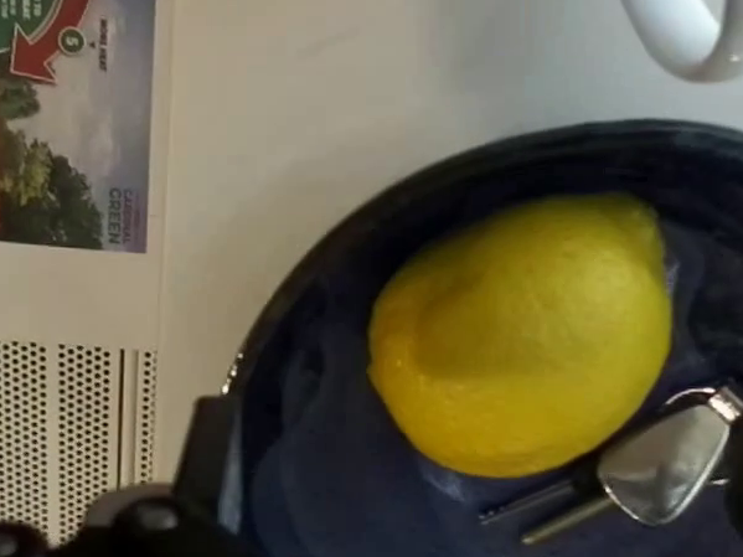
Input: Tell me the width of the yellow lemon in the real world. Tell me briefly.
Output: For the yellow lemon, the width is 6.8 centimeters.
